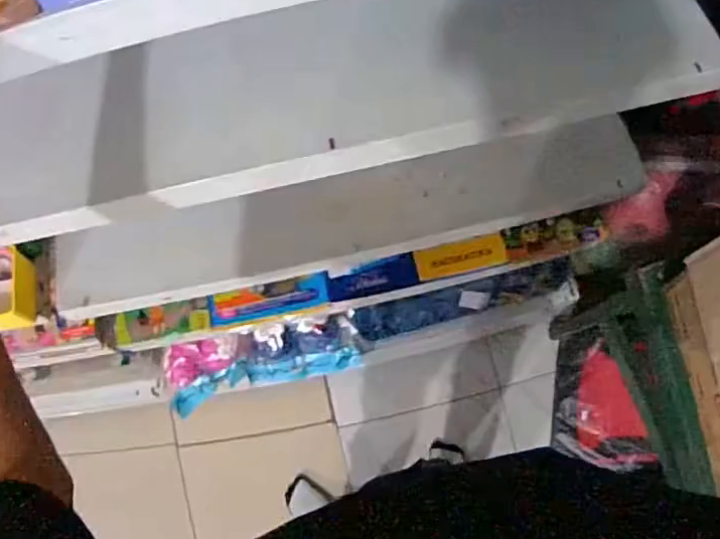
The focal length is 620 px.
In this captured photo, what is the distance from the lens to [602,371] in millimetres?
1363

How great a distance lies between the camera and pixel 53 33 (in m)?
0.335

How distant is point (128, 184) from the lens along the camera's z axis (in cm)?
57.1

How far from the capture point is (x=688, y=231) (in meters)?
1.007

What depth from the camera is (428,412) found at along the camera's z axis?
145.7 centimetres

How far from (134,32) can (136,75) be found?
27.7 centimetres

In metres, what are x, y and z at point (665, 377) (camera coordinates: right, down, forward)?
(0.555, 0.218, 1.037)

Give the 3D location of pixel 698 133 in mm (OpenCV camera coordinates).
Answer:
(596, -219, 956)

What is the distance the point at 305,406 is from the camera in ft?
4.722

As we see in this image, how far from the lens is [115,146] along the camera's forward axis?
583 mm

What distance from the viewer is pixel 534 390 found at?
1450 mm

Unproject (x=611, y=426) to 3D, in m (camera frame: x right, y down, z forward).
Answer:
(0.584, 0.388, 1.350)

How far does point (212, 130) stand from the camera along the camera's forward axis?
57.8 centimetres

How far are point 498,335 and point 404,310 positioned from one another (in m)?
0.269
